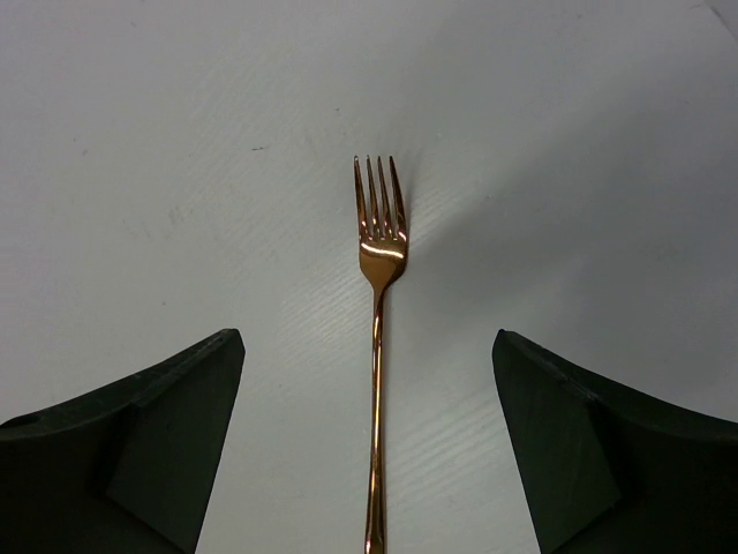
Question: Looking at this photo, what's the depth of point (x=421, y=211), in meters?
Answer: Looks like 0.210 m.

Question: Is the copper fork located at (x=378, y=346) out past 0.11 m from the camera? Return a boolean. Don't guess: give "N/A" if it isn't shown.
Answer: True

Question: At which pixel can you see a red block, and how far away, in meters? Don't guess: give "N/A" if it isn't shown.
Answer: N/A

Question: How far does the camera sit from point (x=178, y=319), in meters?
Answer: Estimated at 0.265 m.

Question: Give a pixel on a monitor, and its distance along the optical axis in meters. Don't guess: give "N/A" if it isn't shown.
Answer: N/A

